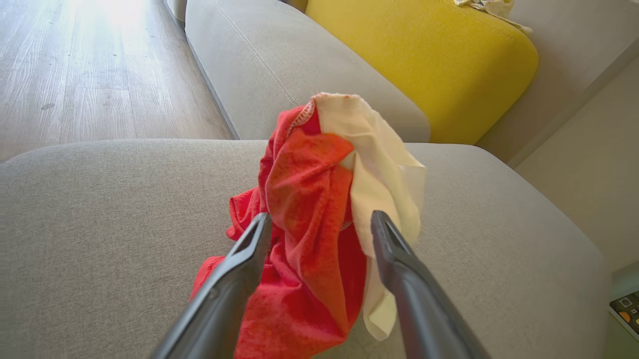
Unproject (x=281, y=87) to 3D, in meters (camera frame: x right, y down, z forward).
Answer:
(-0.086, -0.214, 0.575)

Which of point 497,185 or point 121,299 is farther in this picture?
point 497,185

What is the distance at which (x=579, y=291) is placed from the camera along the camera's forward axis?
338mm

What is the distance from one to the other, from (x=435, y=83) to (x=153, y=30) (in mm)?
1435

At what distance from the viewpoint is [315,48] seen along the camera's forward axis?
0.78 metres

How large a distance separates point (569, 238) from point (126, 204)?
680mm

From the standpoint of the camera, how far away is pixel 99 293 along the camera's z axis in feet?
0.56

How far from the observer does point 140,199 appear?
9.11 inches

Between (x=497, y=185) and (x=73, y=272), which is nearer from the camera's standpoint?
(x=73, y=272)

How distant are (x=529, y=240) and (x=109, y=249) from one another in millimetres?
539

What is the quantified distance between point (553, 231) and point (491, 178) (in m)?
0.14

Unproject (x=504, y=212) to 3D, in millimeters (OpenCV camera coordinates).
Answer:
(319, 56, 421)

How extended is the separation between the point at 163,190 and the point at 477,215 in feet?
1.41

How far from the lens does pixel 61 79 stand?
0.80m

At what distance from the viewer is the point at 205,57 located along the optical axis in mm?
943

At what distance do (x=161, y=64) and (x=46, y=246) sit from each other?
1.16 meters

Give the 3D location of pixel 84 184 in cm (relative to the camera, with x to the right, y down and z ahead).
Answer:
(-22.5, 0.4, 23.0)

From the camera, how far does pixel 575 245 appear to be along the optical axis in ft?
1.40

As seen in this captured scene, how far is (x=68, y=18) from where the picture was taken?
1085 millimetres

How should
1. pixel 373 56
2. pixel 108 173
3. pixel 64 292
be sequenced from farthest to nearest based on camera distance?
pixel 373 56 > pixel 108 173 > pixel 64 292

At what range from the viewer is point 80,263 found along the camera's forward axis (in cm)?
18.2

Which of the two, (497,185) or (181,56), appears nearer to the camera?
(497,185)

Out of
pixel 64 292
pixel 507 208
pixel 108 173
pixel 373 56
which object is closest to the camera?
pixel 64 292
